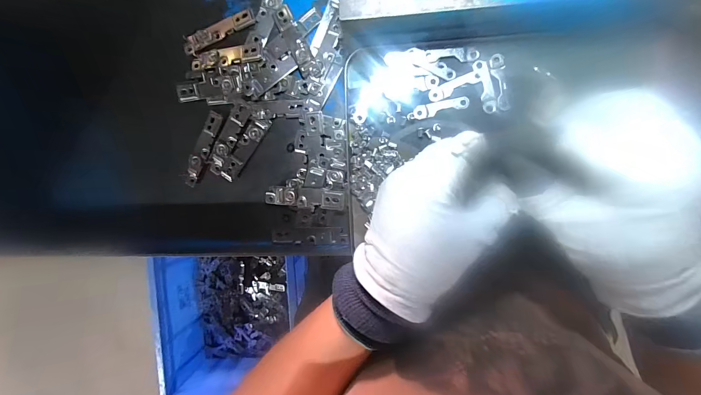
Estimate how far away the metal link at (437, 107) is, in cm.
26.3
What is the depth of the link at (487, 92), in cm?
25.9
